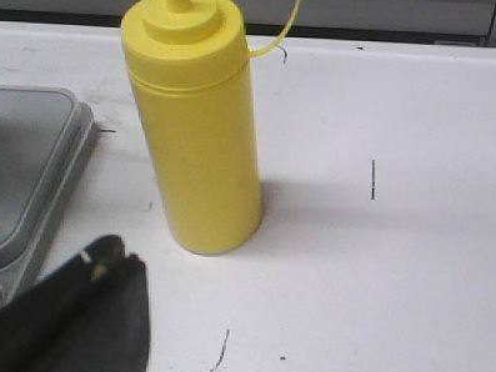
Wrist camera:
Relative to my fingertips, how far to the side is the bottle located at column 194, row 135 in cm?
left: 7.2 cm
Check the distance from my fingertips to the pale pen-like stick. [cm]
no pale pen-like stick in view
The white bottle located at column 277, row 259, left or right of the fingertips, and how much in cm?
no white bottle visible
